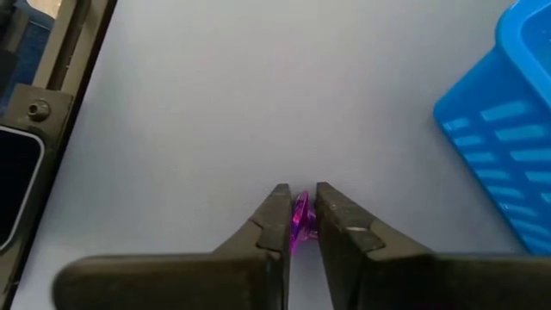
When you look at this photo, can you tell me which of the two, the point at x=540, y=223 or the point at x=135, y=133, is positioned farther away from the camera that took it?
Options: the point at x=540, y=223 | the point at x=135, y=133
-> the point at x=135, y=133
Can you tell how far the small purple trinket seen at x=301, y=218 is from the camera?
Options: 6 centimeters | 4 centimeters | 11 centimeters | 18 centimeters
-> 11 centimeters
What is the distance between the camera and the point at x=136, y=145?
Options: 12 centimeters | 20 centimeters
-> 12 centimeters
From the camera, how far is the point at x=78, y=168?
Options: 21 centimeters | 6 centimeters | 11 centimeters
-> 11 centimeters
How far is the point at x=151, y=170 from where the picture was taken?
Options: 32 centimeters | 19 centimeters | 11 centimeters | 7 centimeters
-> 11 centimeters
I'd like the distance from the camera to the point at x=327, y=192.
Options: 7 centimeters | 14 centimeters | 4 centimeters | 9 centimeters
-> 9 centimeters
